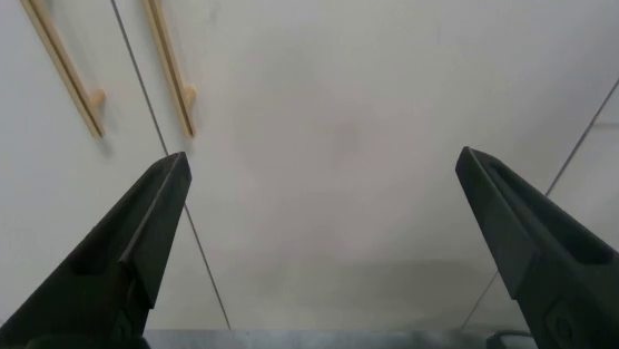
**Question:** Between the point at (25, 270) and the pale cabinet doors near (332, 106), which is further from where the shot was taken?
**Answer:** The point at (25, 270)

**Question:** Between the point at (26, 252) and the point at (183, 122), which is further from where the shot was taken?
**Answer:** The point at (26, 252)

**Question:** Between the point at (347, 264) and the point at (175, 335), which is further from where the shot was taken?
**Answer:** The point at (175, 335)

**Question:** I'd like the distance from the camera to the point at (94, 85).
**Answer:** Roughly 0.265 meters

